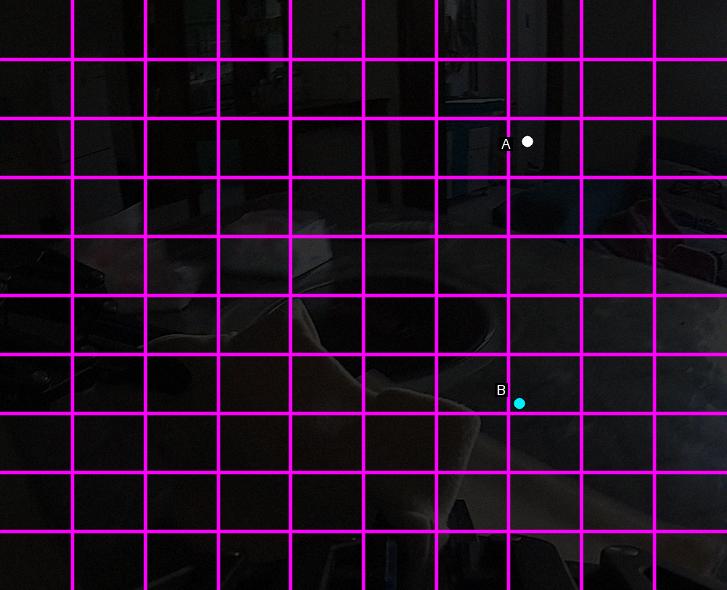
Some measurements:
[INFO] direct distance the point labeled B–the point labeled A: 167.0 inches
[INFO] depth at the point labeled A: 165.5 inches
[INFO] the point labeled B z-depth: 15.2 inches
